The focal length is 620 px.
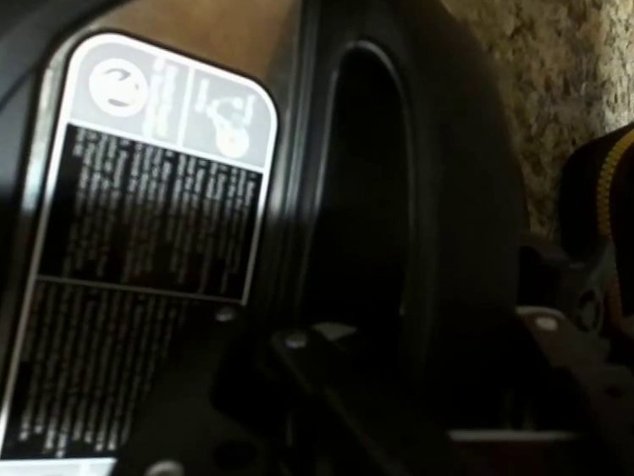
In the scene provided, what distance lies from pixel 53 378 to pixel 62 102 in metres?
0.052

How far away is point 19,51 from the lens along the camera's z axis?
116mm

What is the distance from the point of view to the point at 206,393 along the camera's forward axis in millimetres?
106

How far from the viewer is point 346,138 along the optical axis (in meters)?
0.138

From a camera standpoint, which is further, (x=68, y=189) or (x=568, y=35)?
(x=568, y=35)

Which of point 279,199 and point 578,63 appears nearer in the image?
point 279,199

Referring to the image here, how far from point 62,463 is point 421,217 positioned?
8.2 cm

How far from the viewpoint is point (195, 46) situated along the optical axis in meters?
0.132

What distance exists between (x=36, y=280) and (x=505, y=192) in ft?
0.308

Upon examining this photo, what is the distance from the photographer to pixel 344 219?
0.137 metres

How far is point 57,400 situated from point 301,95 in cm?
8.0

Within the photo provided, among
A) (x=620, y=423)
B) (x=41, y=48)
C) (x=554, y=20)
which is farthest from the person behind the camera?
(x=554, y=20)

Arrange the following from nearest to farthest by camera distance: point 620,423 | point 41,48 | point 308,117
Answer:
1. point 620,423
2. point 41,48
3. point 308,117

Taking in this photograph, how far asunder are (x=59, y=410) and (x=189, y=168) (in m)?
0.053

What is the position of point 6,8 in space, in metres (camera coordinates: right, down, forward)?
(-0.056, -0.042, 0.116)

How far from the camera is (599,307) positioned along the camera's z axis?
17.0 cm

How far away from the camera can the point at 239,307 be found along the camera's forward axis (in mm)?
133

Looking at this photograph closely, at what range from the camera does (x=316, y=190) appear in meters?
0.138

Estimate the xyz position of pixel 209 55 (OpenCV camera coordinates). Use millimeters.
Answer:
(-23, -39, 134)

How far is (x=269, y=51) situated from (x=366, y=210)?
0.137ft

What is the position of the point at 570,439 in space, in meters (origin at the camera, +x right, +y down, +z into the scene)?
(0.039, 0.031, 0.093)

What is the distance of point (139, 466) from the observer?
0.089 meters

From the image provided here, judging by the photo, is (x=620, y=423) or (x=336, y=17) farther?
(x=336, y=17)
